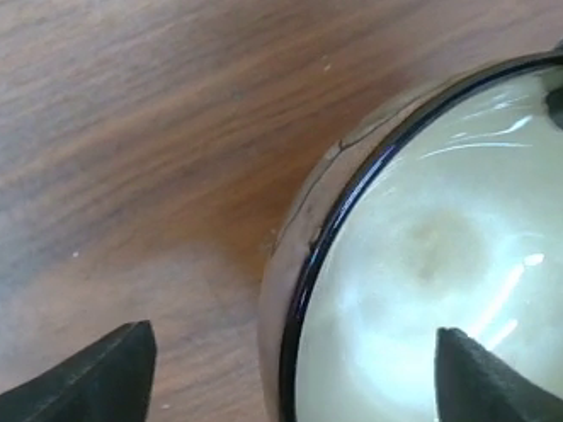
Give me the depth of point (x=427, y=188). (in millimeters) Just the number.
187
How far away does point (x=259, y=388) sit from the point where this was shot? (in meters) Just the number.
0.275
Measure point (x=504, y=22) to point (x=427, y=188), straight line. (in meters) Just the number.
0.114
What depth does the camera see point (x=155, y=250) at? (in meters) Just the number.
0.254
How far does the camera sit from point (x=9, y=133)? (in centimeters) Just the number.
23.6
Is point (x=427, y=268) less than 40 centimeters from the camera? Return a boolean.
true
